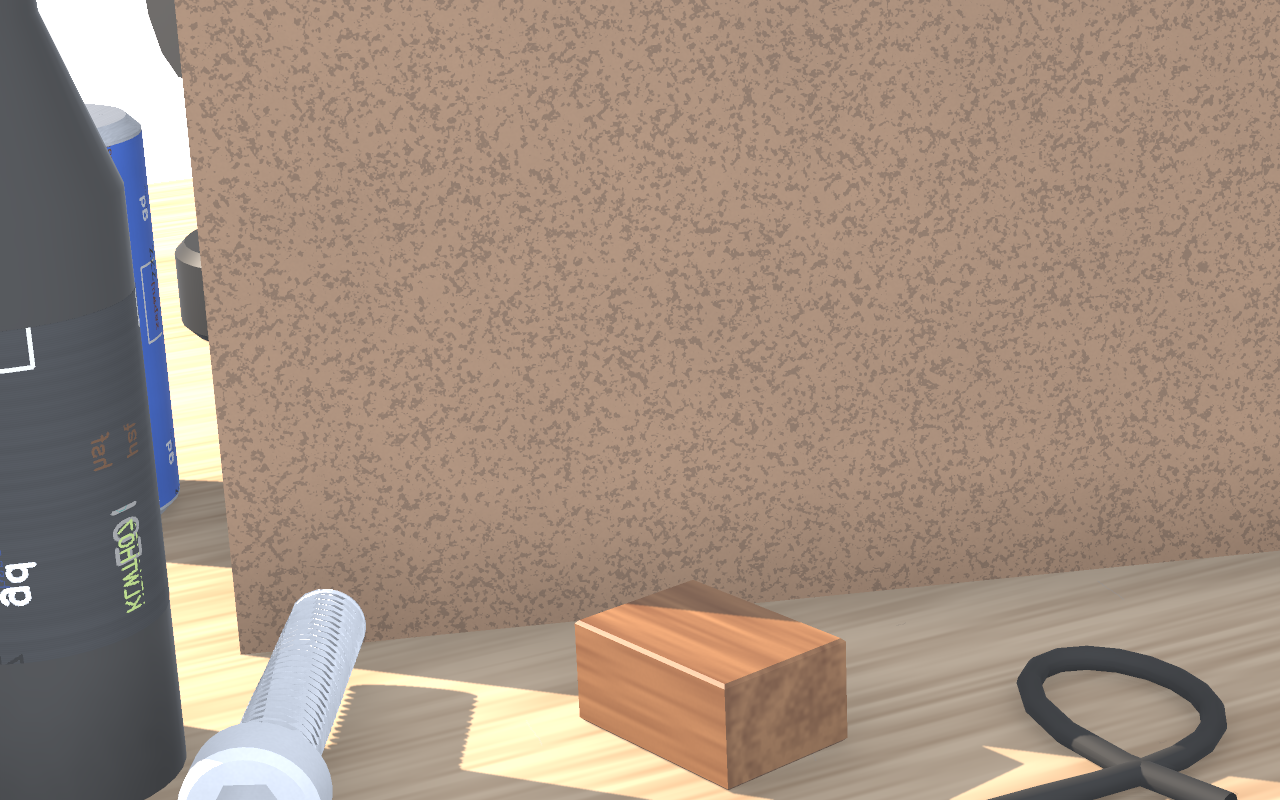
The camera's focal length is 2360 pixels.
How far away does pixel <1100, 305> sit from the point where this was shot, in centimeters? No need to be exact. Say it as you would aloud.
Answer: Sixty-three centimetres
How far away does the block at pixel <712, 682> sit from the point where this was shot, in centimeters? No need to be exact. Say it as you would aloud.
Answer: Fifty-three centimetres
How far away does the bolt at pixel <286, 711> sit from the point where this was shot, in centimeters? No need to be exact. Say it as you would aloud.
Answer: Fifty-two centimetres
